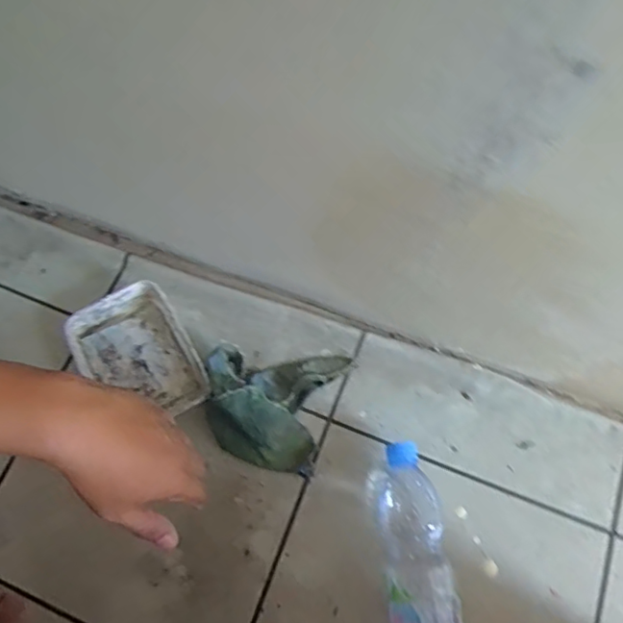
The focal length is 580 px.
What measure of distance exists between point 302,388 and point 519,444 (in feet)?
0.82

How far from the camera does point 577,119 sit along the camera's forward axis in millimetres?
337

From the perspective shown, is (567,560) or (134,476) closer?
(134,476)

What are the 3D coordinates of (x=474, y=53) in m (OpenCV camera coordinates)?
(0.091, -0.144, 0.324)

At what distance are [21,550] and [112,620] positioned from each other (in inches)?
5.03

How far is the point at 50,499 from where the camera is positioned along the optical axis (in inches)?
24.93

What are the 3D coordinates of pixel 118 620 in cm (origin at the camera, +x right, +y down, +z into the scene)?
(-19.9, 31.9, 59.8)

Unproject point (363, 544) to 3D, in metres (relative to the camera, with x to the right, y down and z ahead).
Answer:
(0.055, 0.246, 0.612)

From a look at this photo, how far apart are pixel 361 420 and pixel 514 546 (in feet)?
0.67

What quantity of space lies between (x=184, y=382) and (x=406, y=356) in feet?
0.87

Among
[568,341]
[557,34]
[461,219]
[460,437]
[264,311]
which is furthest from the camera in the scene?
[264,311]

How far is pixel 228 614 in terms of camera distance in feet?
1.95

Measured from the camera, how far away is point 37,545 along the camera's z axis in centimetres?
62.6

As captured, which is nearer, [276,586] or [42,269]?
[276,586]

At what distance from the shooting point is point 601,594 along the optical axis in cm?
58.6

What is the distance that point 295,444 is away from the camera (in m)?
0.65

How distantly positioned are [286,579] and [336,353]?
253 mm

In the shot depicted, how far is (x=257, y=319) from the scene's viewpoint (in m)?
0.72

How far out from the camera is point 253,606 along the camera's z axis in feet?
1.96

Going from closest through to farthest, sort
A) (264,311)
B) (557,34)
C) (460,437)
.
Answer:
1. (557,34)
2. (460,437)
3. (264,311)

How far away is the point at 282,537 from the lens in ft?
2.04

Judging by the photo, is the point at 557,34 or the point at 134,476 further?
the point at 134,476

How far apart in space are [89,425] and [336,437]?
35.6 centimetres
